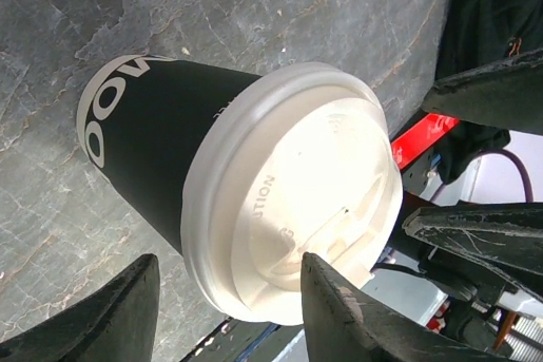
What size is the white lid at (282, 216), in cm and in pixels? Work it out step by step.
Actual span ≈ 8.1 cm
Opposite edges: (234, 316), (350, 76)
Apparent span = √((350 − 234)² + (316 − 76)²) = 267 px
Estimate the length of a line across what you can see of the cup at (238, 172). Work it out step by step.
Actual span ≈ 7.8 cm
Opposite edges: (233, 316), (242, 73)
Apparent span = √((242 − 233)² + (316 − 73)²) = 243 px
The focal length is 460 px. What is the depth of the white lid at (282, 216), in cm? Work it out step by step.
Distance = focal length × actual span / apparent span = 460 × 8.1 / 267 = 14.0 cm
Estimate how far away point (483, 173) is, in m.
0.74
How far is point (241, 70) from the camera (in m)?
0.27
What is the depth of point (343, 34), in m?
0.33
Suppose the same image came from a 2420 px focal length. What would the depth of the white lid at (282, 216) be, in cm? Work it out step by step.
Distance = focal length × actual span / apparent span = 2420 × 8.1 / 267 = 73.4 cm
